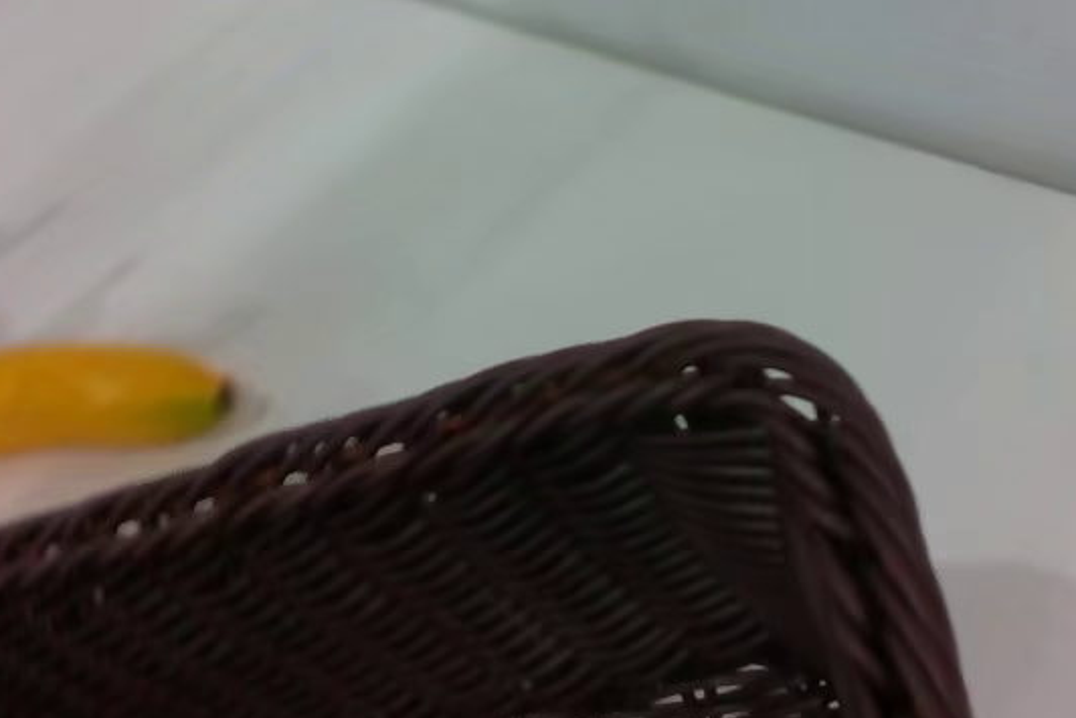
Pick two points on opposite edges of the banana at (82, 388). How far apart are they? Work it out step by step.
Real size ≈ 3.9 cm
Endpoints: (77, 346), (90, 445)
Size in the image = sqrt((90 - 77)^2 + (445 - 346)^2) = 100 px
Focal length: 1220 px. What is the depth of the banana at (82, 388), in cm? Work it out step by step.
Distance from the camera = focal length * real size / size in the image = 1220 * 3.9 / 100 = 47.6 cm
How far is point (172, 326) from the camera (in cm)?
54.0
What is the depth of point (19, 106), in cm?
70.4
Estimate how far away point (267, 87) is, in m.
0.652
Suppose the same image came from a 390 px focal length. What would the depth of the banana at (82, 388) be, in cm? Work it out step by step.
Distance from the camera = focal length * real size / size in the image = 390 * 3.9 / 100 = 15.2 cm
